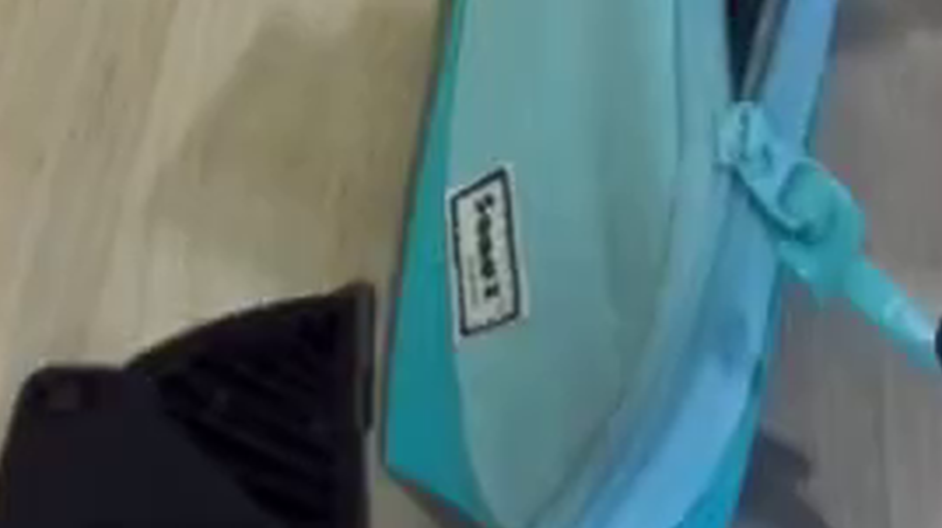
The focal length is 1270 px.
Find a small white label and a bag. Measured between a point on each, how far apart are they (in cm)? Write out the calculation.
Small white label: at (485, 236), depth ~ 25.6 cm
Bag: at (618, 194), depth ~ 22.5 cm
Difference across the image ~ 2.3 cm
Depth difference = 25.6 - 22.5 = 3.1 cm
Straight-line distance = sqrt(difference across the image**2 + depth difference**2) = sqrt(2.3**2 + 3.1**2) = 3.9 cm
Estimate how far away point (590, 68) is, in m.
0.236
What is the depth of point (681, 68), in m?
0.215
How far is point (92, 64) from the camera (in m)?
0.312
